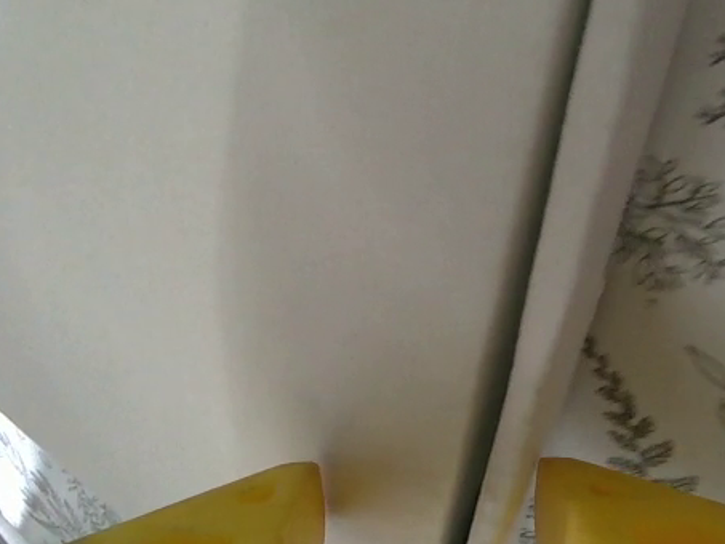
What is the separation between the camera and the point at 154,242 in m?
0.131

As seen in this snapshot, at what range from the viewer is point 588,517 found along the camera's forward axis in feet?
0.231

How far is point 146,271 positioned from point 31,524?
21.0cm

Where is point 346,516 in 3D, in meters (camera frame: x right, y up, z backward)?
(-0.003, -0.044, -0.114)

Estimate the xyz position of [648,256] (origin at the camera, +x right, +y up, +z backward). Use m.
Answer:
(0.040, 0.002, -0.084)

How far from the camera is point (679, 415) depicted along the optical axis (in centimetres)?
8.8

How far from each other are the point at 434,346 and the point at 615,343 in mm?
27

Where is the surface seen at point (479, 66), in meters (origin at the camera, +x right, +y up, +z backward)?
(0.015, 0.026, -0.077)

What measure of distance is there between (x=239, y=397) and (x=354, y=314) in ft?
0.125

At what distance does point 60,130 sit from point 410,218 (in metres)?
0.094

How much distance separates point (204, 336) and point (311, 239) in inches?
1.52

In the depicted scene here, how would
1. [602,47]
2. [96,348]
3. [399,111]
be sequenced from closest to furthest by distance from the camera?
[602,47], [399,111], [96,348]

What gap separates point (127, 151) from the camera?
5.13 inches

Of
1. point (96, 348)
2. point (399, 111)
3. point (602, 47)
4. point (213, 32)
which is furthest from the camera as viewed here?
point (96, 348)

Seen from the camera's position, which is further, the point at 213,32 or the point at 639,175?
the point at 213,32

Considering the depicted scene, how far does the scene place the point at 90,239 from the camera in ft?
0.478

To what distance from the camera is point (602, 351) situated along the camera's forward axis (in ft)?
0.305

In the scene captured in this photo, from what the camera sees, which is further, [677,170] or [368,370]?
[368,370]

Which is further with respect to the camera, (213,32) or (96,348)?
(96,348)

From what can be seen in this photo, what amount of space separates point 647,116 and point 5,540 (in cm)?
35.3

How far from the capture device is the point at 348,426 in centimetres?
10.8

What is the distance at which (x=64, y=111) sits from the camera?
0.140m

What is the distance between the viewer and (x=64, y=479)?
9.64 inches
